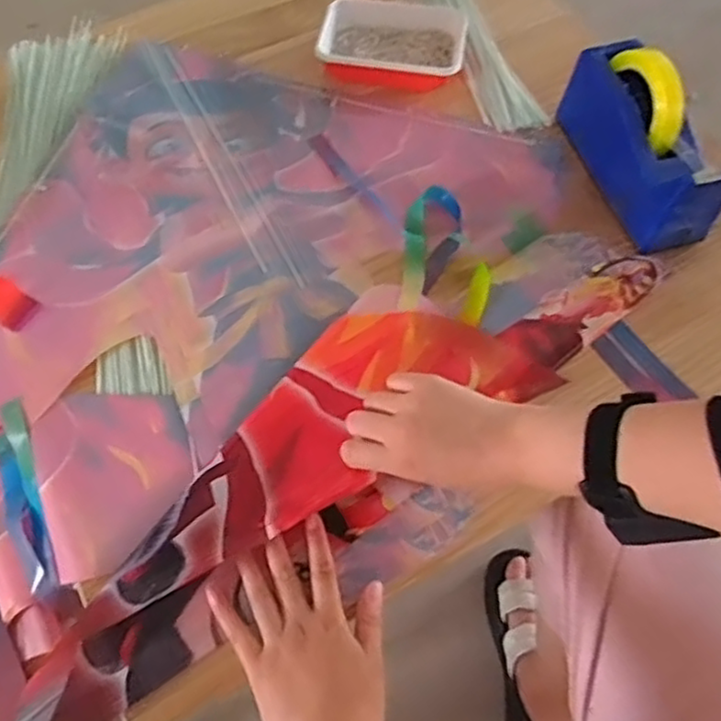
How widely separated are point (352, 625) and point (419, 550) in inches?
3.11

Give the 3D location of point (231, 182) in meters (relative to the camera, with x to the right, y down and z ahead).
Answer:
(-0.137, -0.190, 0.707)

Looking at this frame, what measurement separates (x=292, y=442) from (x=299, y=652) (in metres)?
0.159

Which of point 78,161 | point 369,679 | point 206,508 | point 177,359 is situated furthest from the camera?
point 78,161

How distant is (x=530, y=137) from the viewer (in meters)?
0.771

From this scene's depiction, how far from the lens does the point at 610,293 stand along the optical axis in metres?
0.641

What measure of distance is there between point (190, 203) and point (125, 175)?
0.272ft

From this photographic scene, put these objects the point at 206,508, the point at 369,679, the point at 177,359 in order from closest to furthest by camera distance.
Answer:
the point at 369,679 → the point at 206,508 → the point at 177,359

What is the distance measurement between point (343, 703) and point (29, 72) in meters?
0.748

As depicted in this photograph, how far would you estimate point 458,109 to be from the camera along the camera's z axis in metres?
0.791

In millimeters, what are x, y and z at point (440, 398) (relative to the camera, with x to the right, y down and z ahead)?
(58, 27, 513)

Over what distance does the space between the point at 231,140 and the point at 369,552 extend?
1.524ft

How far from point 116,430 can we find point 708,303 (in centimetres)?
55.4

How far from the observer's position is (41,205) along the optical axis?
0.673 meters

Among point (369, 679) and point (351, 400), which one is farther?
point (351, 400)

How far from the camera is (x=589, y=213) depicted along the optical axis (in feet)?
2.369

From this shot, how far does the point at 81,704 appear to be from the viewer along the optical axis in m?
0.486

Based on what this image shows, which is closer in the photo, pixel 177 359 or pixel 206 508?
pixel 206 508

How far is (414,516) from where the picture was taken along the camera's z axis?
0.564m

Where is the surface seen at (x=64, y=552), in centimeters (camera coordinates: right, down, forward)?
(-24.0, 15.5, 55.0)

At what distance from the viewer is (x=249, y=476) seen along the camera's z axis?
55.6cm

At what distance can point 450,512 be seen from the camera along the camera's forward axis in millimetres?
570

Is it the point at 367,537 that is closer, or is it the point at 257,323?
the point at 367,537
